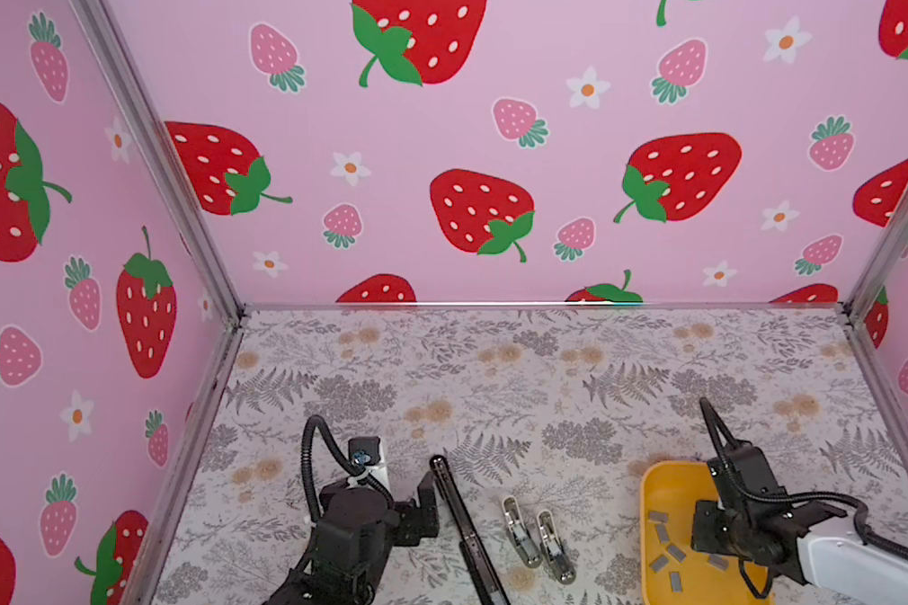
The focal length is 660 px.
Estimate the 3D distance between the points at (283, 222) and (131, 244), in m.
0.235
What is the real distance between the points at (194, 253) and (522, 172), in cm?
58.2
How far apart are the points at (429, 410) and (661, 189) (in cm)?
53.1
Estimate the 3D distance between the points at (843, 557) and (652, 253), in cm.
71.0
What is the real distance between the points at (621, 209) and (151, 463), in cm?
85.9
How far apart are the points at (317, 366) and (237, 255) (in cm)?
25.1
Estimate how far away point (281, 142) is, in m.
1.017
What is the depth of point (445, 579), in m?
0.906
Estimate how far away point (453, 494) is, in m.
0.969
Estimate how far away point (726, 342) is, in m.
1.193
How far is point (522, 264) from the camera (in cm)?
120.0
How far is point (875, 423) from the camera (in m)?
1.083
